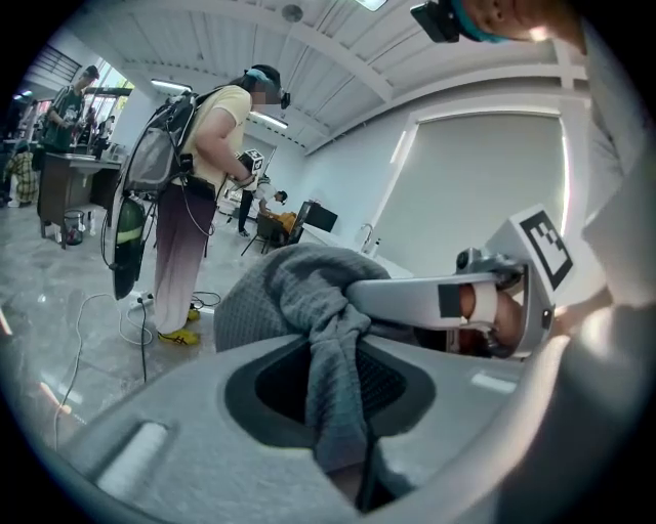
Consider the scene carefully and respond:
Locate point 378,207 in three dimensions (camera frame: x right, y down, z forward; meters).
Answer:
(0.561, -0.550, 1.580)

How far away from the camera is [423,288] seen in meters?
0.078

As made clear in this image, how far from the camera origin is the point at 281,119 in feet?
9.085

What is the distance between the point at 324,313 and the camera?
95 mm

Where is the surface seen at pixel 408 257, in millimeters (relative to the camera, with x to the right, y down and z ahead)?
(690, -5, 1218)

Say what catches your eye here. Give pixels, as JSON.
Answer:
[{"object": "backpack", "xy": [154, 156]}]

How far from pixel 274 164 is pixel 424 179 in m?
4.014

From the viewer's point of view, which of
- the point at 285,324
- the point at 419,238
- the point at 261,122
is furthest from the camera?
the point at 261,122

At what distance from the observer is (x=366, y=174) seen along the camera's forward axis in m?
1.768

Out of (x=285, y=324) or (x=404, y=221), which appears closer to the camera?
(x=285, y=324)

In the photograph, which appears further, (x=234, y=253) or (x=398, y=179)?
(x=234, y=253)

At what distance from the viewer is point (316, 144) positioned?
3.519m

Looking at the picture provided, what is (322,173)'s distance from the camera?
118.40 inches

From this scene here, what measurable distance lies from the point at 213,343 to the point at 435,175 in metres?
2.105

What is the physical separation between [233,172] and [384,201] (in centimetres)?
149.8

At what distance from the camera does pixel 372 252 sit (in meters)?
1.306

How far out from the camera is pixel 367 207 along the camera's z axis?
63.60 inches
